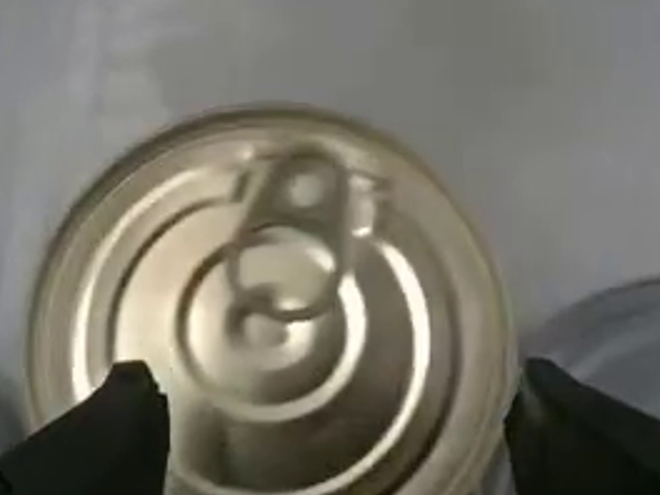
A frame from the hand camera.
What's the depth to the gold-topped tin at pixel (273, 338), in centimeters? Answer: 14.9 cm
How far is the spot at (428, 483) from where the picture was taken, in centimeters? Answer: 14.7 cm
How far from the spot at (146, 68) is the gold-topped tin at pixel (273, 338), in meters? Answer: 0.093 m
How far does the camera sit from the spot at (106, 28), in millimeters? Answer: 209 mm
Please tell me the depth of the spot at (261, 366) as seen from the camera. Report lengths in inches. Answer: 5.8 in
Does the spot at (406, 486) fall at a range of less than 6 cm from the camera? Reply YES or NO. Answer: NO
